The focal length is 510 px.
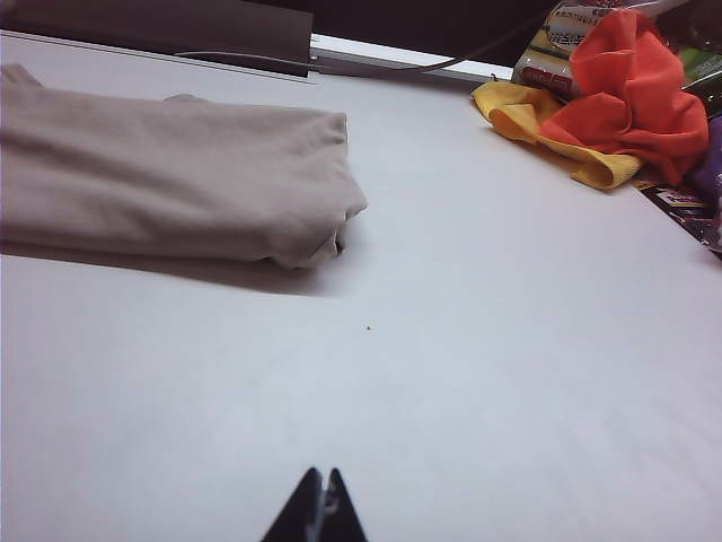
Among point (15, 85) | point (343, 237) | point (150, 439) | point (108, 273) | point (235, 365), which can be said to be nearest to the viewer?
point (150, 439)

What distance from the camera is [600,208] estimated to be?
0.486m

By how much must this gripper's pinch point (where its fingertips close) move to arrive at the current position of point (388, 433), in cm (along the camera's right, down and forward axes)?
(1.9, 4.0, 14.6)

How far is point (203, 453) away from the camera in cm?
21.7

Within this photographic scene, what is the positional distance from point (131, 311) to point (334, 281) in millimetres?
117

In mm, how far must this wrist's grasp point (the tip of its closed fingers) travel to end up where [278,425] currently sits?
147

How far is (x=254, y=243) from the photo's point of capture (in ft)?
0.995

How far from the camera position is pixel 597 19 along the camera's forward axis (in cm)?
58.9

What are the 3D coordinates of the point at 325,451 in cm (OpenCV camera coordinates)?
(-1.9, 8.1, 22.9)

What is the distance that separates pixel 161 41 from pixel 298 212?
18.56 inches

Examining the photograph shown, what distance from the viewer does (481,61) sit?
74.4cm

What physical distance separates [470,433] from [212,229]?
0.183 meters

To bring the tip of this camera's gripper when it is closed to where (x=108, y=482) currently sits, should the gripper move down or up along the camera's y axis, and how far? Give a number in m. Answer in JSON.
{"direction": "down", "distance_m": 0.046}

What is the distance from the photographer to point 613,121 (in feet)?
1.820

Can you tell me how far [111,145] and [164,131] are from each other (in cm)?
4.3

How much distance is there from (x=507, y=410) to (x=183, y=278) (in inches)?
7.73

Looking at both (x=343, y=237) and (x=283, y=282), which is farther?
(x=343, y=237)

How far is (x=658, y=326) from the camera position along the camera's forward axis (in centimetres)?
35.2

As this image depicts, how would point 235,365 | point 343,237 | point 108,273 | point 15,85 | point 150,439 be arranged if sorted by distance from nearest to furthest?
point 150,439, point 235,365, point 108,273, point 343,237, point 15,85

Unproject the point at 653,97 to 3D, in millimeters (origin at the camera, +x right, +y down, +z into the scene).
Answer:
(304, -182, 548)

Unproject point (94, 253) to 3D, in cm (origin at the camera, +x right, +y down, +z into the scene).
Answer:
(-16.2, -0.9, 30.6)

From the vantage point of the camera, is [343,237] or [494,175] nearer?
[343,237]

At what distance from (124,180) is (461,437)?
266 mm

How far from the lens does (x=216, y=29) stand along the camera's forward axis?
664mm

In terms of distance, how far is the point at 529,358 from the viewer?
11.88 inches

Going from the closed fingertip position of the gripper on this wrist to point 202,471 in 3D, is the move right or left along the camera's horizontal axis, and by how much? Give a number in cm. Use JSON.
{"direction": "left", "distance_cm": 5.9}
